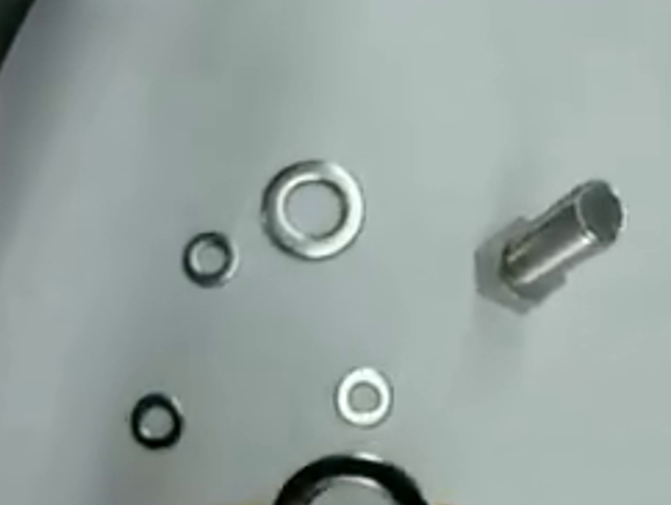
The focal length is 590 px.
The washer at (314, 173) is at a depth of 212mm.
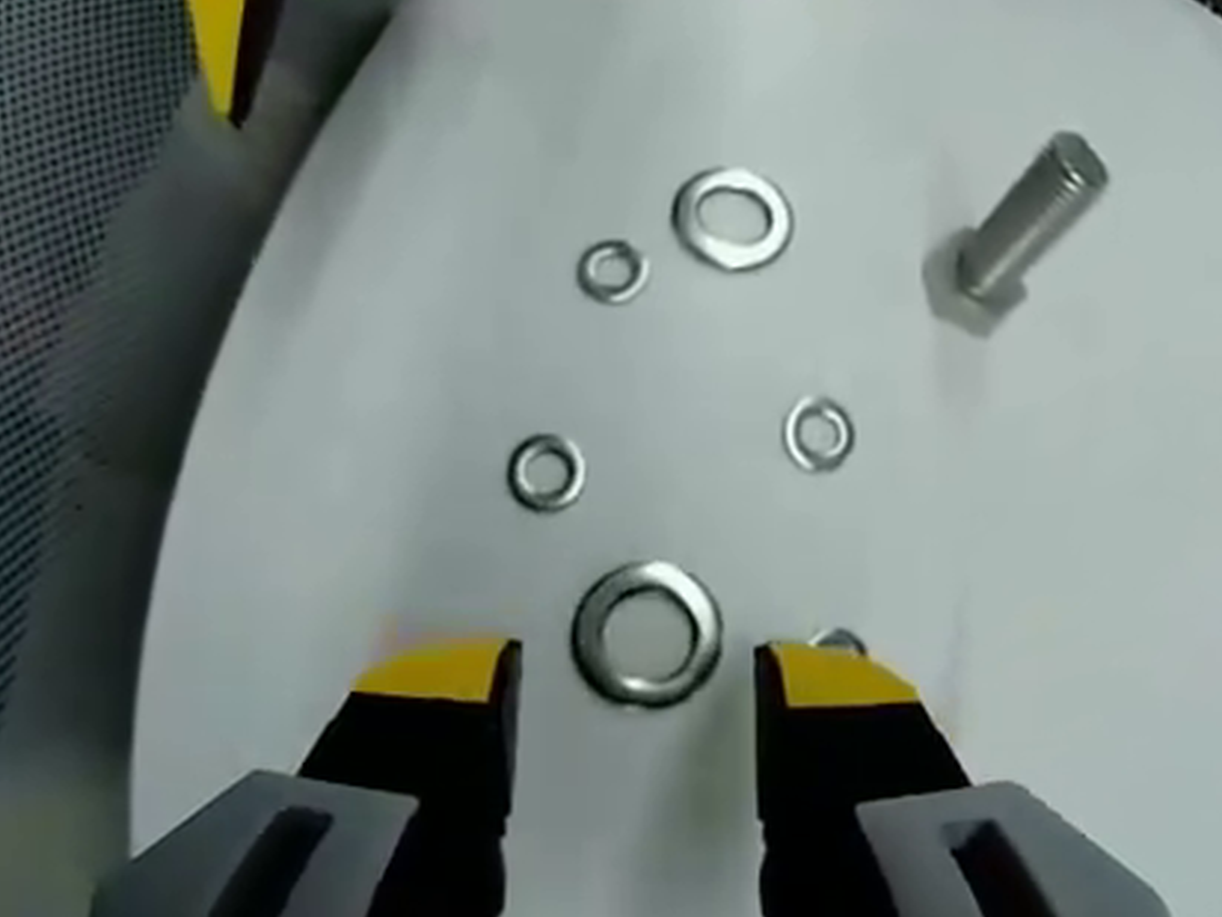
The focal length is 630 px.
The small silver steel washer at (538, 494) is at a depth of 151mm.
